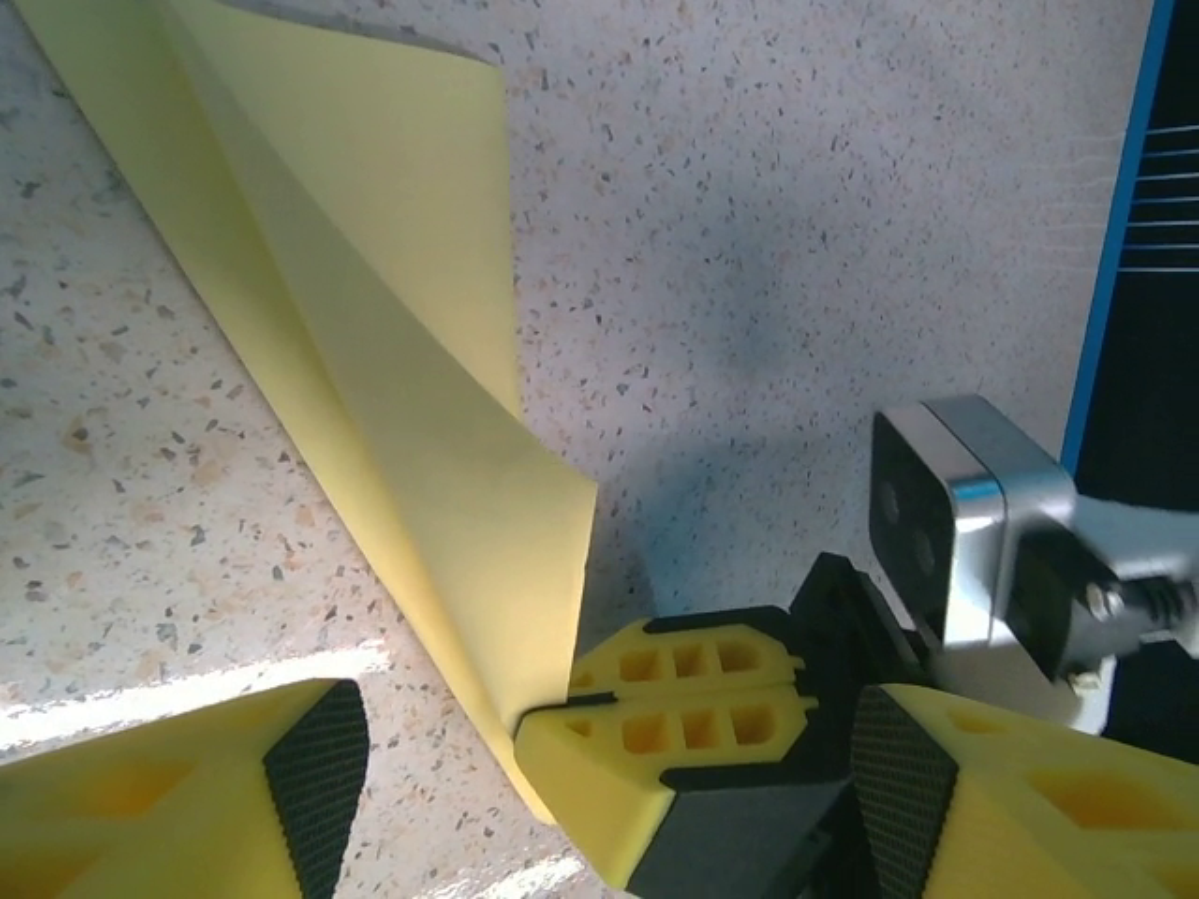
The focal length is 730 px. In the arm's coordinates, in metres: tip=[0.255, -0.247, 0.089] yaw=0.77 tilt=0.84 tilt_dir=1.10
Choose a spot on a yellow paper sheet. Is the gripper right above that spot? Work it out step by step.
Yellow paper sheet: pixel (319, 173)
Going straight down, the gripper lands at: (324, 554)
Offset right in the picture ≈ 0.005 m
Offset up in the picture ≈ 0.074 m
Picture right, in the arm's axes = (cos(yaw), sin(yaw)) = (cos(0.77), sin(0.77)) = (0.718, 0.696)
Picture up, in the arm's axes = (-sin(yaw), cos(yaw)) = (-0.696, 0.718)
Move = offset right × picture right + offset up × picture up = 0.005 × (0.718, 0.696) + 0.074 × (-0.696, 0.718) = (-0.048, 0.057) m
Target = tip + move = (0.255, -0.247) + (-0.048, 0.057) = (0.207, -0.190) m
Length of the move = √((-0.048)² + 0.057²) = 0.075 m
Lined up (within 0.02 m)? 0.075 ≥ 0.02, so no
